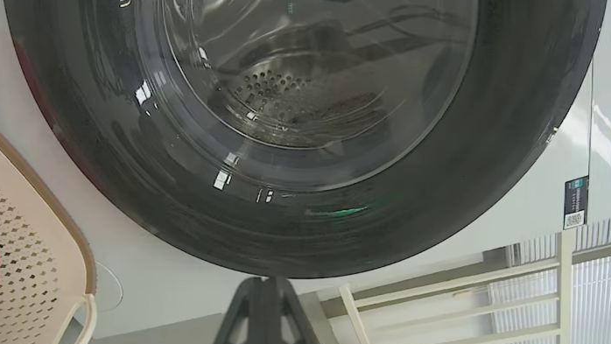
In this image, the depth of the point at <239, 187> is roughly 446 mm.
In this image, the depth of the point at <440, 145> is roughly 416 mm.
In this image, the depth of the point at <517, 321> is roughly 1651 mm.
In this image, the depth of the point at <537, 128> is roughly 390 mm.
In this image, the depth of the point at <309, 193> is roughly 445 mm.
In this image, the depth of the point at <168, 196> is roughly 428 mm.
